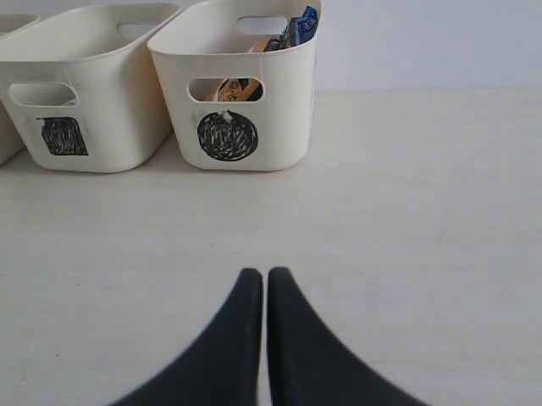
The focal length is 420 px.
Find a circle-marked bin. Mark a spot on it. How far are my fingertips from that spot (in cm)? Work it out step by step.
Where the fingertips would meet: at (267, 295), depth ≈ 12.0 cm
Circle-marked bin: at (201, 46), depth ≈ 59.4 cm
Ahead = object depth - fingertip depth = 59.4 - 12.0 = 47.4 cm
Right of the fingertips ≈ -9.5 cm
Down from the fingertips ≈ -22.9 cm
Straight-line distance = √(ahead² + right² + down²) = √(47.4² + (-9.5)² + (-22.9)²) = 53.5 cm
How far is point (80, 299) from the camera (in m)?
0.351
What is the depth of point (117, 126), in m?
0.471
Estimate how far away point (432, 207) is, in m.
0.413
